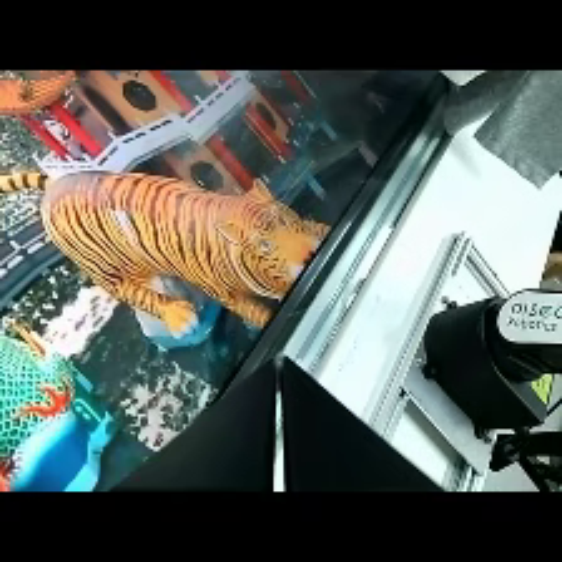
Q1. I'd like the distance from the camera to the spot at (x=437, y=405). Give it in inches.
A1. 24.5 in

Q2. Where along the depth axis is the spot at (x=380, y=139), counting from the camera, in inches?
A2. 27.6 in

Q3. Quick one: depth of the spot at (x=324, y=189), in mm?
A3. 614 mm

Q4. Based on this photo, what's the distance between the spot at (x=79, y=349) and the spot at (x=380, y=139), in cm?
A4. 45.3 cm

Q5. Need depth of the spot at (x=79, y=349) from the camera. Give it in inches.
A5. 15.7 in

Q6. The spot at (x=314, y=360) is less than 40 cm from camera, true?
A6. no

